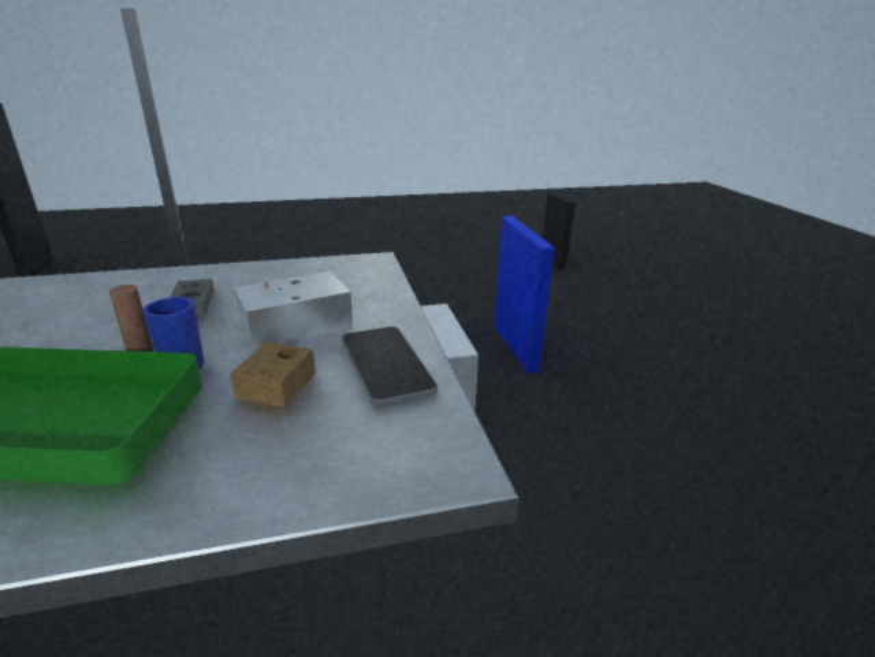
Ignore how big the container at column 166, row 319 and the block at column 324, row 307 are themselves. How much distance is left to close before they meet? Roughly 51 millimeters
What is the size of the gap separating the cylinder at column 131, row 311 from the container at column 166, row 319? Roughly 10 millimeters
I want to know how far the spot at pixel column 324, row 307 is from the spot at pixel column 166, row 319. Roughly 173 millimeters
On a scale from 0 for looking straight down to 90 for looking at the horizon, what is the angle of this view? Roughly 62 deg
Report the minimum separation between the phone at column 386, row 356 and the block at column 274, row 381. Roughly 40 millimeters
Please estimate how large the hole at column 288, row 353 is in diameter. Roughly 22 millimeters
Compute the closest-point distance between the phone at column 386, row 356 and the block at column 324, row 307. Roughly 23 millimeters
